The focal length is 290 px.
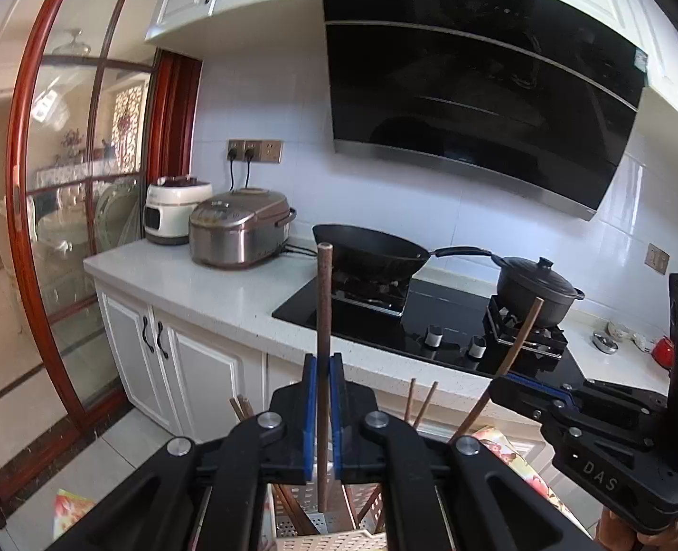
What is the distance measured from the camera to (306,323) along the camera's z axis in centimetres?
60.3

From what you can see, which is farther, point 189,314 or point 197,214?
point 197,214

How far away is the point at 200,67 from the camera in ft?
3.256

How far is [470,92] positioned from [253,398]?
0.971m

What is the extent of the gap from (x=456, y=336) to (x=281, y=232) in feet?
1.999

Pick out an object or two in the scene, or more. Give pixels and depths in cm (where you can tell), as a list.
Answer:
- pot [539, 288]: 56.1 cm
- dark brown chopstick [324, 311]: 11.6 cm
- wok [372, 254]: 61.8 cm
- white perforated basket [325, 544]
- white kitchen counter [211, 292]: 67.5 cm

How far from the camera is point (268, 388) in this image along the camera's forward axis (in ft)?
2.061

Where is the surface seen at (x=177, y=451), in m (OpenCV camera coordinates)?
(-0.042, 0.046, 0.059)

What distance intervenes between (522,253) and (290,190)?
2.886ft

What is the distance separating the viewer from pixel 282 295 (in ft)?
2.348

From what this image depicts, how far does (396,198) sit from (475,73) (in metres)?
0.510

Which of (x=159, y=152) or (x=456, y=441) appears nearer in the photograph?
(x=456, y=441)

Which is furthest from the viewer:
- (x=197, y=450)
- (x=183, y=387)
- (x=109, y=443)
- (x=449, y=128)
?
(x=109, y=443)

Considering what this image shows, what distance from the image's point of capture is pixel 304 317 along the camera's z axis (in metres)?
0.628

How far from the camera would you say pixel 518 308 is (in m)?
0.616

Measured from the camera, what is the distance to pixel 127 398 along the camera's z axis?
1.068m

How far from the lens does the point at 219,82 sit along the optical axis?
1.009 metres

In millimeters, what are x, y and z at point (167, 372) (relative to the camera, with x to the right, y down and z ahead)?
(-533, 297, 764)
